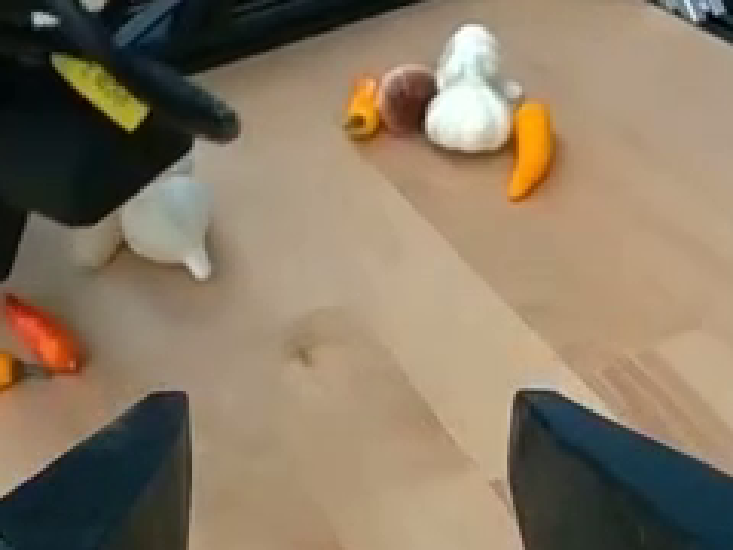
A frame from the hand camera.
**Tell which is farther away: the surface at [77, 123] or the white garlic bulb @ [166, 224]. Tell me briefly.**
The white garlic bulb @ [166, 224] is farther.

**What distance separates the surface at [410, 487] from the white garlic bulb @ [166, 224] in m? Tell me briefly.**
Somewhere around 0.14 metres.

**For the surface at [410, 487] and the surface at [725, 50], which is farther from the camera? Tell me briefly.**
The surface at [725, 50] is further.

**Looking at this photo, would you say the surface at [410, 145] is nearer to the camera than the surface at [407, 362]? Return a boolean.**
False

